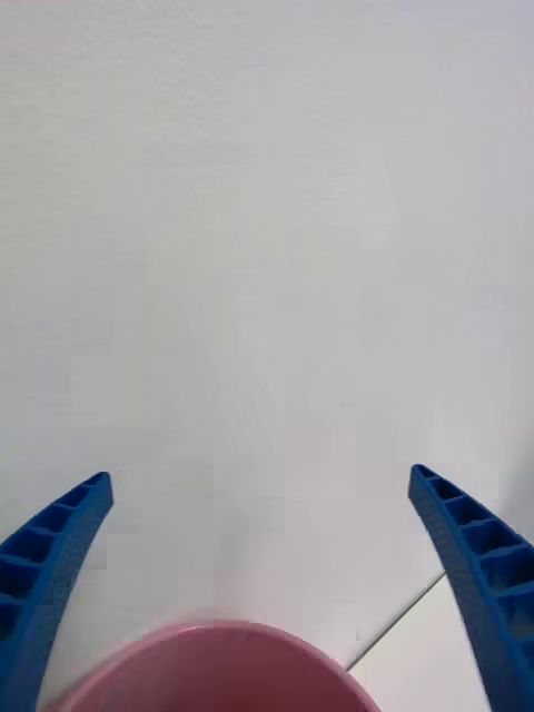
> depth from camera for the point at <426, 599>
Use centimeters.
Around 52.9 cm.
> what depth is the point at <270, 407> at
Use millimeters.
Around 227 mm.
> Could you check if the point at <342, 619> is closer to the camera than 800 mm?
yes
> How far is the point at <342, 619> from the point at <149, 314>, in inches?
They're about 13.7 in apart.
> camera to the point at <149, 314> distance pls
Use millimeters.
164 mm or so.
